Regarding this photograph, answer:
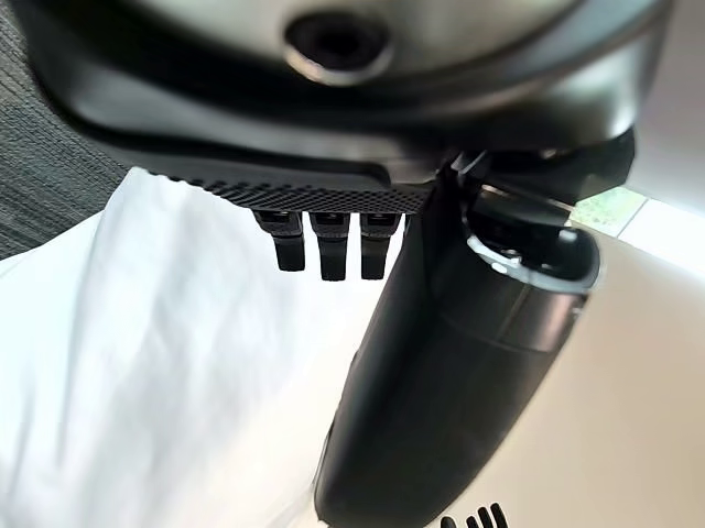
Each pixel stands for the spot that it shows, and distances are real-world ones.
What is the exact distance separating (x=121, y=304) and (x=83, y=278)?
4.4 centimetres

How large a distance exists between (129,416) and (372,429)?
31.0 cm

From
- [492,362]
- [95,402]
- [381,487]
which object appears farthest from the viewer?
[95,402]

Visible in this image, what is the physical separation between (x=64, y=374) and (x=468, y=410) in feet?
1.195

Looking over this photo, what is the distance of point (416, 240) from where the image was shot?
0.220 ft

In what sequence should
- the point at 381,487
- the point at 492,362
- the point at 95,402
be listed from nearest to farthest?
the point at 492,362 < the point at 381,487 < the point at 95,402

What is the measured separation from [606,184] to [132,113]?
0.080m

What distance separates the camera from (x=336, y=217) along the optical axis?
14.1 centimetres

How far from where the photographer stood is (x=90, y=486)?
0.283 metres

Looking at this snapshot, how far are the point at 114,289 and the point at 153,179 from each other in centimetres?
11.6

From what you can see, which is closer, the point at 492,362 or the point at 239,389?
the point at 492,362

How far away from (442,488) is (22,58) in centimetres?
77.6

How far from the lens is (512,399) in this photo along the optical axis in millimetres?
66

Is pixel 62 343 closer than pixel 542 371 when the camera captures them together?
No

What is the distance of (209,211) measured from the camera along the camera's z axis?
33.0 centimetres

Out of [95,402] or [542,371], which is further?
[95,402]

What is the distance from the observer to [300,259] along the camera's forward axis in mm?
163

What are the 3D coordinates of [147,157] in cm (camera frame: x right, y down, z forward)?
(-3.8, -2.1, 5.8)

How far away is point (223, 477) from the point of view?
0.310m

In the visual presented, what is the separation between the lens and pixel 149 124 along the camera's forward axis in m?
0.052

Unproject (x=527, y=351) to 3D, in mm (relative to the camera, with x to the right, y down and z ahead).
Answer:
(29, 14, 61)

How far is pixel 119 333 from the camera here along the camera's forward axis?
0.999ft

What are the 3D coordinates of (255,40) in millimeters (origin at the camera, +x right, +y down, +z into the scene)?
(-15, -32, 46)
